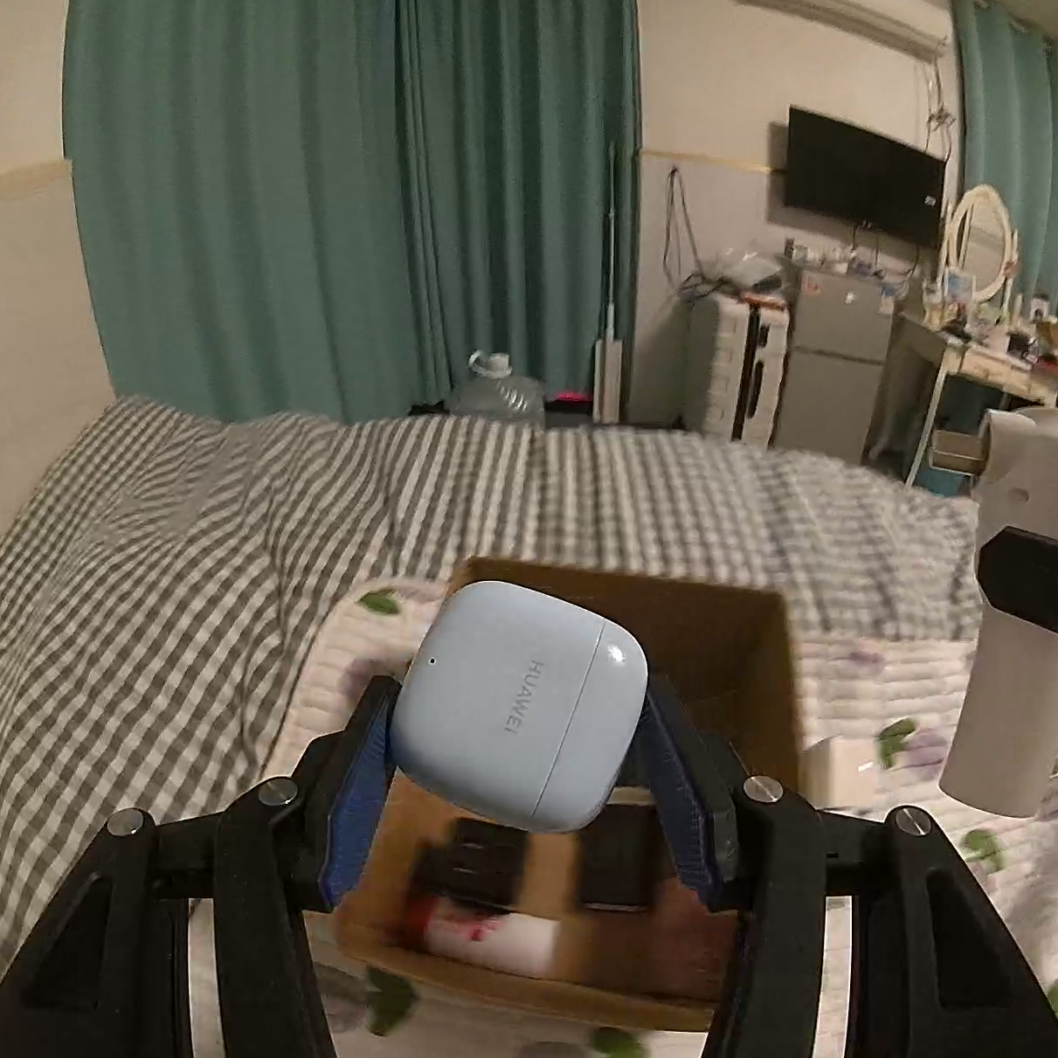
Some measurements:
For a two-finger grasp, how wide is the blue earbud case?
~1.8 inches
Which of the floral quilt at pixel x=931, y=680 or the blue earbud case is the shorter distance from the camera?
the blue earbud case
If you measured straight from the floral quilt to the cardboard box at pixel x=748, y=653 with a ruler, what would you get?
~8.1 inches
